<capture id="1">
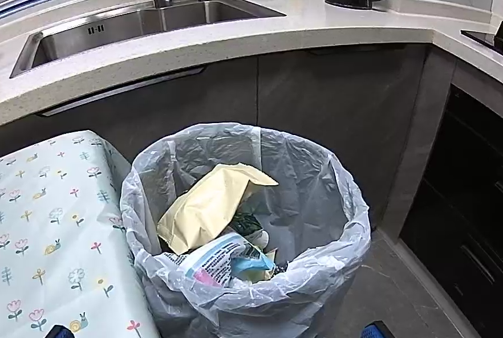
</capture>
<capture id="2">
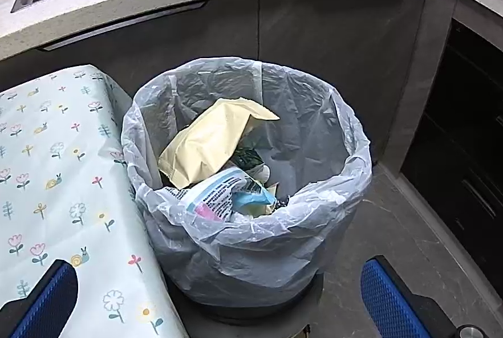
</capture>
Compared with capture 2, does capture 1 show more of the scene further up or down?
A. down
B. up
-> B
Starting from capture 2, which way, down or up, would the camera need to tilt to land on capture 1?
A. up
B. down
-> A
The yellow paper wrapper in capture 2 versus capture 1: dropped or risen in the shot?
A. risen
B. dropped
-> A
